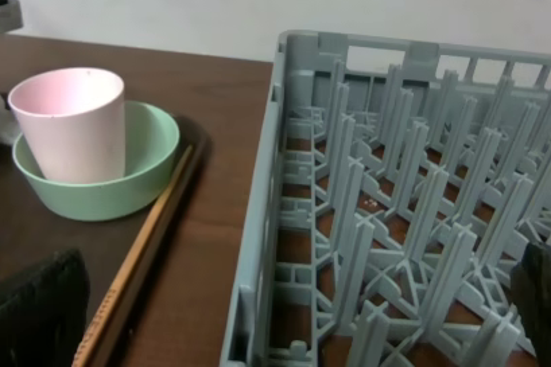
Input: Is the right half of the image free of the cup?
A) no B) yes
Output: B
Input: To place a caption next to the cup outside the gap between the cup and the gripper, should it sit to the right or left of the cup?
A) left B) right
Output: A
